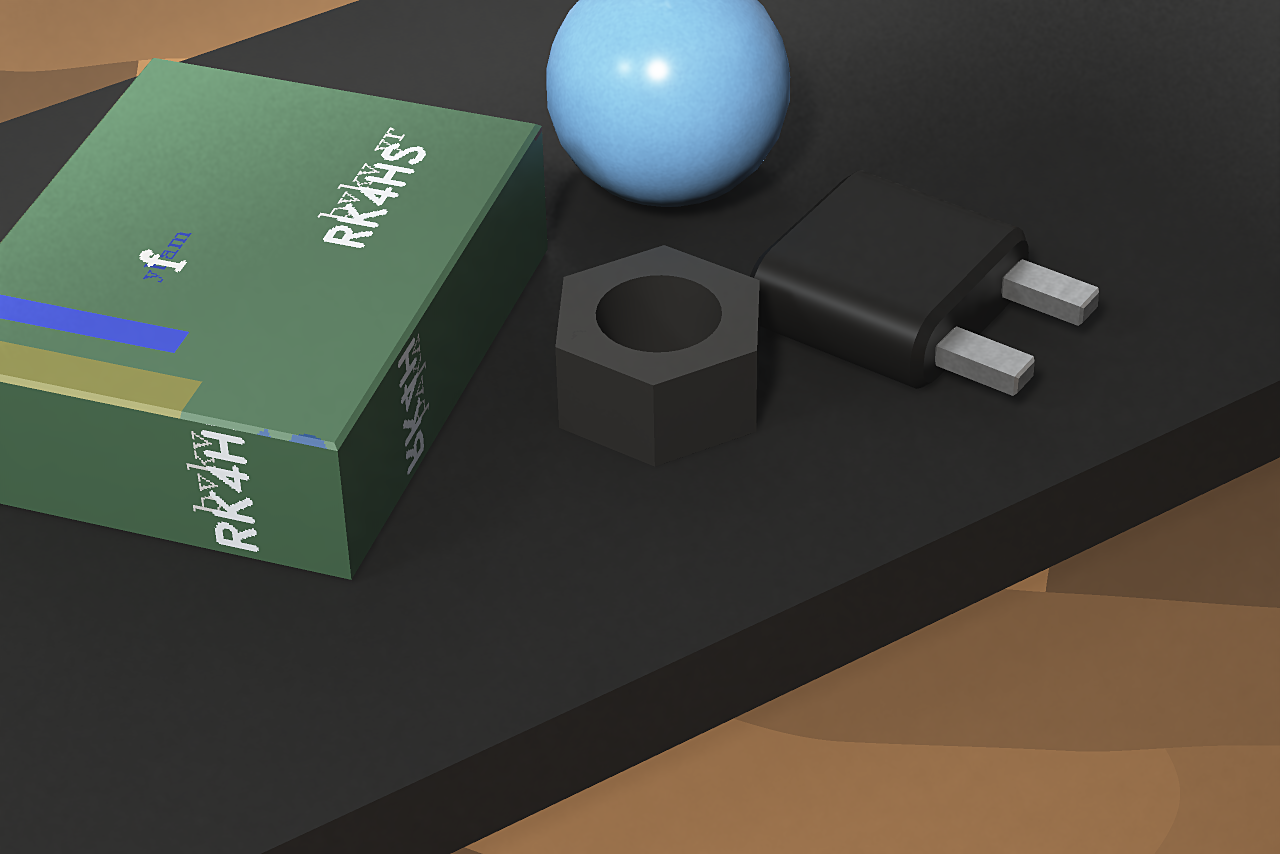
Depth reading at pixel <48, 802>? 17.1 in
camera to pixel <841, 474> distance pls 19.1 in
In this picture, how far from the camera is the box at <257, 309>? 18.8 in
